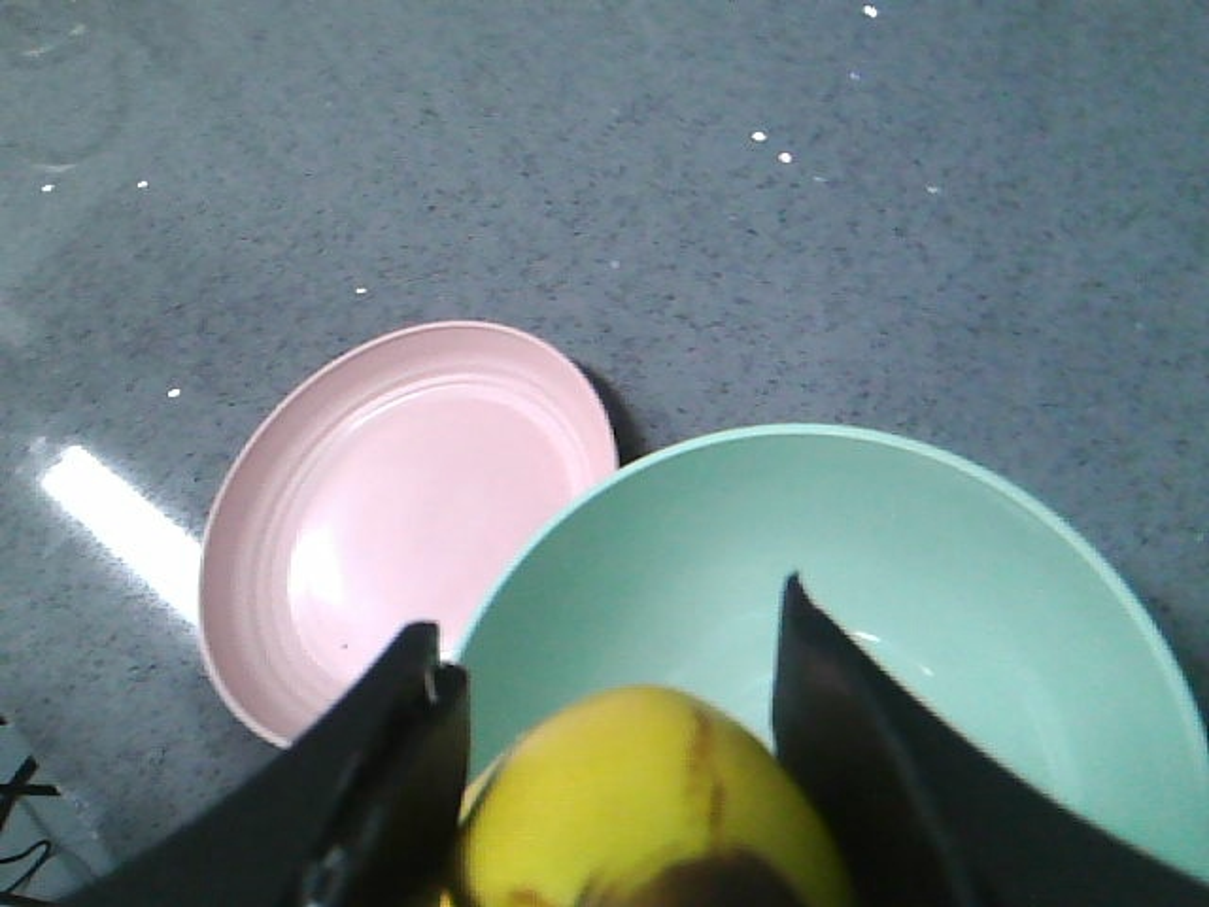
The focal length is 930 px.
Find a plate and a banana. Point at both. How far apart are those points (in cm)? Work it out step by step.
Plate: at (380, 501), depth ≈ 43.1 cm
Banana: at (635, 802), depth ≈ 8.2 cm
Gap across the image ≈ 10.4 cm
Depth gap = 43.1 - 8.2 = 34.9 cm
Straight-line distance = √(gap across the image² + depth gap²) = √(10.4² + 34.9²) = 36.4 cm
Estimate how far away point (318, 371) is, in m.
0.45
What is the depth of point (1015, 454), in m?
0.35
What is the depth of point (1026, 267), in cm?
38.9
